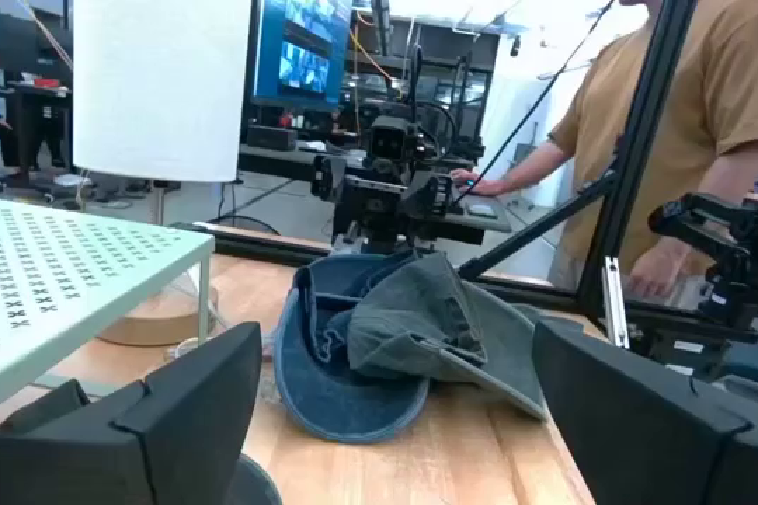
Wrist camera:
Question: Say the move that gets the fingers lined up with the hat located at [351, 407].
(A) 1.2 cm to the left, 20.6 cm up
(B) 1.2 cm to the left, 20.6 cm down
Answer: B

Question: The hat located at [351, 407] — depth?
(A) 40.1 cm
(B) 100.8 cm
(C) 63.6 cm
Answer: A

